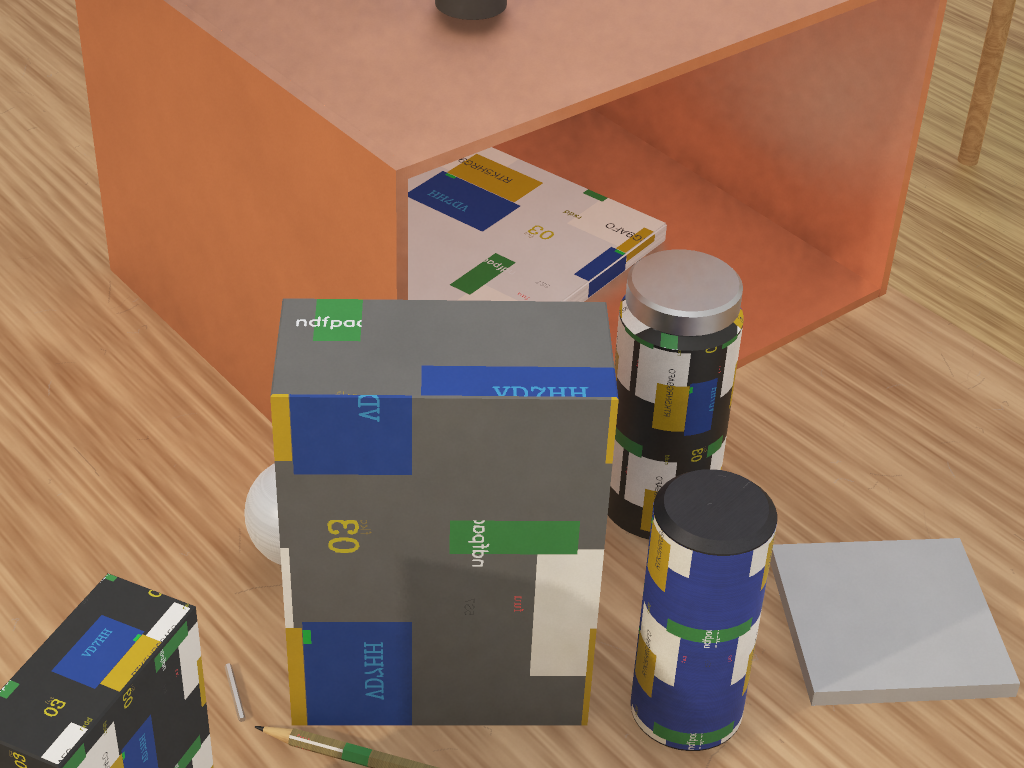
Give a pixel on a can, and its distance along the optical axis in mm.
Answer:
[701, 607], 742 mm

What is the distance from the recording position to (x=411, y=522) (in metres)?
0.730

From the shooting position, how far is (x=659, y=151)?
47.84 inches

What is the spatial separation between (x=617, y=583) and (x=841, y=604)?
0.113 metres

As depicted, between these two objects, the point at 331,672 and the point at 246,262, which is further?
the point at 246,262

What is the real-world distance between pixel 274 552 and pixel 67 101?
1.723 feet

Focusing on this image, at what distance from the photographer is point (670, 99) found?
1186 millimetres

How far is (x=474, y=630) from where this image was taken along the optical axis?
0.772 metres

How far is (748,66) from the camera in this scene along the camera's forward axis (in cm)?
111.3

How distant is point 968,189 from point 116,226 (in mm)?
1566

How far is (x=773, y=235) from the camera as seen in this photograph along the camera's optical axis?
1137 mm

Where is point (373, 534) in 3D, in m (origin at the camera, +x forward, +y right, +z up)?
(0.734, -0.059, -0.064)

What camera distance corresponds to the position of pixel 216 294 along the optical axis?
97.4 centimetres

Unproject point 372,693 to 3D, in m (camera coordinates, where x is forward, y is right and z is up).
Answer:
(0.796, -0.064, -0.142)

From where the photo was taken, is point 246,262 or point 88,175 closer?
point 246,262

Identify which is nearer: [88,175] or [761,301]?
[761,301]

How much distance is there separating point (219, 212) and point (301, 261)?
0.081 metres

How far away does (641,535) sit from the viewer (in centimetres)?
90.8
